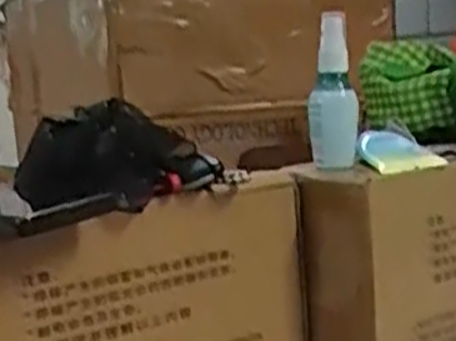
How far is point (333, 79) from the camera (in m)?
0.654
